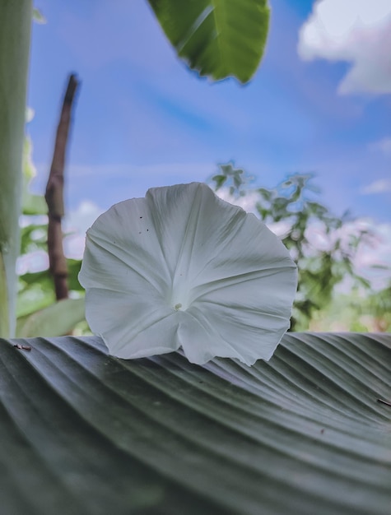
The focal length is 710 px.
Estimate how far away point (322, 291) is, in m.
1.968
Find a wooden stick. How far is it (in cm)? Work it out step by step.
Pixel: (58, 197)
Endpoints: (56, 297), (71, 75)
Apparent size = √((71 - 56)² + (297 - 75)²) = 223 px
Physical size ≈ 45.0 cm
Distance from the camera = focal length · physical size / apparent size = 710 · 45.0 / 223 = 143.3 cm
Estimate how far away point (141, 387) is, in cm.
87.8
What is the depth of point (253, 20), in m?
1.459
